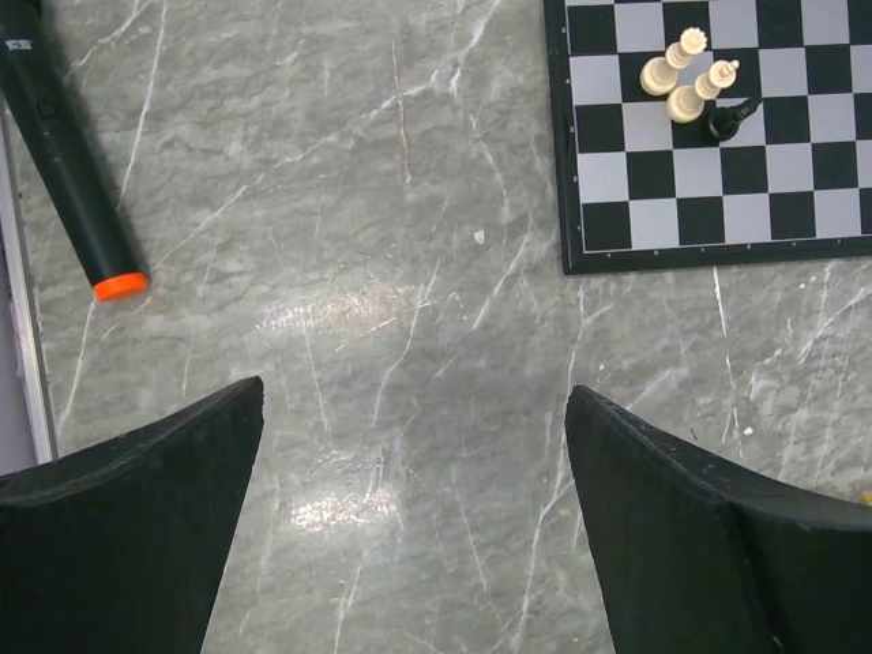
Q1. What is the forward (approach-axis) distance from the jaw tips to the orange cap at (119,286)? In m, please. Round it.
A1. About 0.17 m.

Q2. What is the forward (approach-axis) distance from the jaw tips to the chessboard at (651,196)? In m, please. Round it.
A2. About 0.24 m.

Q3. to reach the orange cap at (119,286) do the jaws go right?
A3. No.

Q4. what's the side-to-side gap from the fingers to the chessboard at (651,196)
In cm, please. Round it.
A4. From here, 16 cm to the right.

